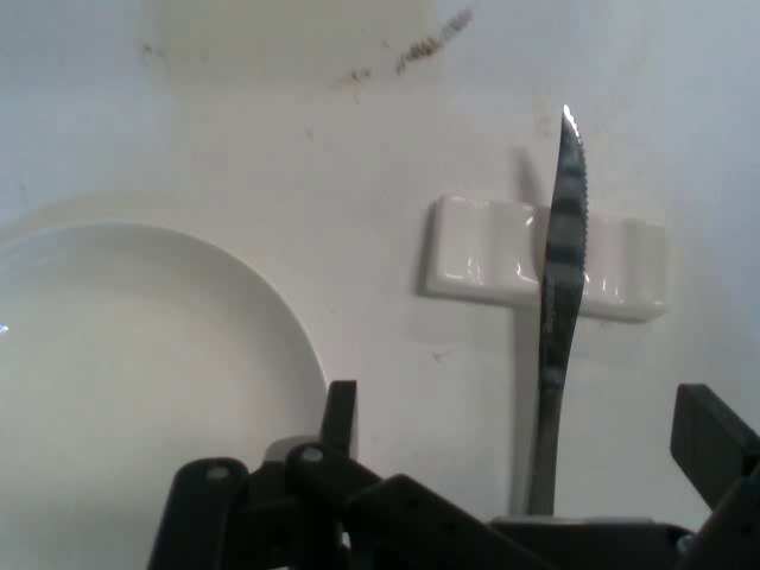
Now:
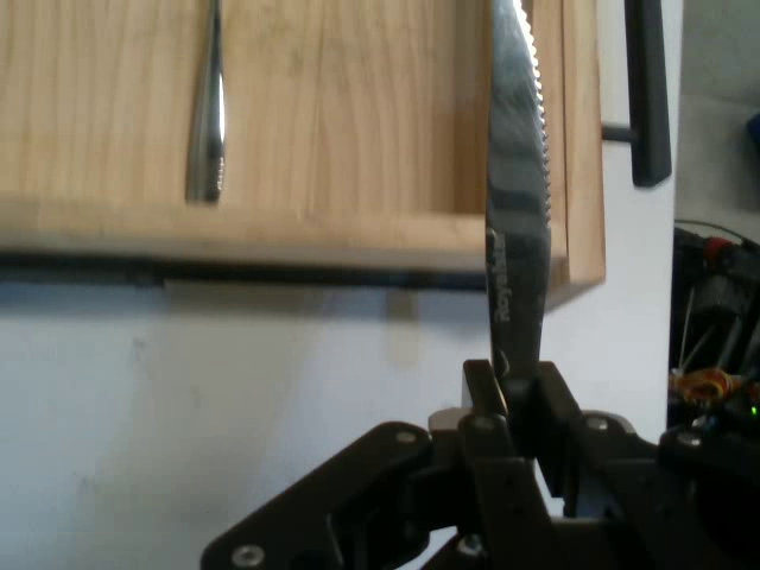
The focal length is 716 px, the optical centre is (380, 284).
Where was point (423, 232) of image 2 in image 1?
out of view
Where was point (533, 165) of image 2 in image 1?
moved
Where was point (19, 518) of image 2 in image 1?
[71, 76]
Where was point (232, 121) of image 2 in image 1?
out of view
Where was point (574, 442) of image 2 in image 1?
on the gripper
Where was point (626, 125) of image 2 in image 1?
out of view
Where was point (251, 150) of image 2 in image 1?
out of view
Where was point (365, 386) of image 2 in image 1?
out of view
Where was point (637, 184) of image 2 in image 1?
out of view
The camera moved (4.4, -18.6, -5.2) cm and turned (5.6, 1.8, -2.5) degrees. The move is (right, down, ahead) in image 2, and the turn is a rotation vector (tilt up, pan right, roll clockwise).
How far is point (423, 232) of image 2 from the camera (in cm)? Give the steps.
Match in image 1: out of view, so can't triangulate
Depth by eye ≈ 31.6 cm
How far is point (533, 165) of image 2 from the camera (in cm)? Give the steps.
Match in image 1: it moved, so can't triangulate
Depth by eye ≈ 16.7 cm
